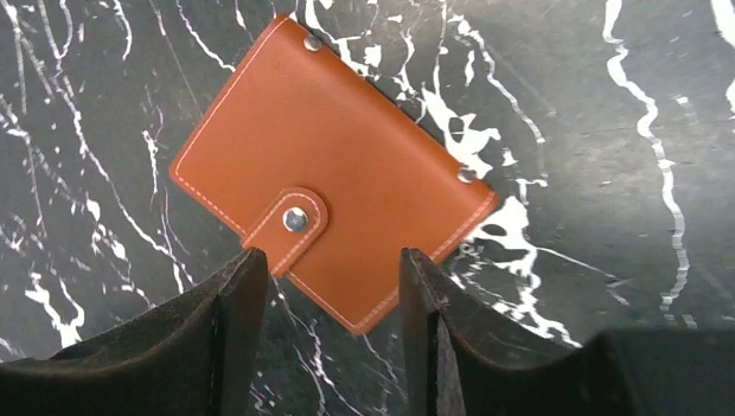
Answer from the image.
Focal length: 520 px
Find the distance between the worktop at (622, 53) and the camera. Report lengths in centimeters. 17.7 centimeters.
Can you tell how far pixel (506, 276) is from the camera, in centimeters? 21.0 centimeters.
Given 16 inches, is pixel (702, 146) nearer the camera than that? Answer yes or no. Yes.
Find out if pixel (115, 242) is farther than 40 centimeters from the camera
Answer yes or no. No.
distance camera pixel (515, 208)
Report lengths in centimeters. 20.0 centimeters.
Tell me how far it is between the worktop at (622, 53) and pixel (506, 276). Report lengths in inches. 3.7 inches.
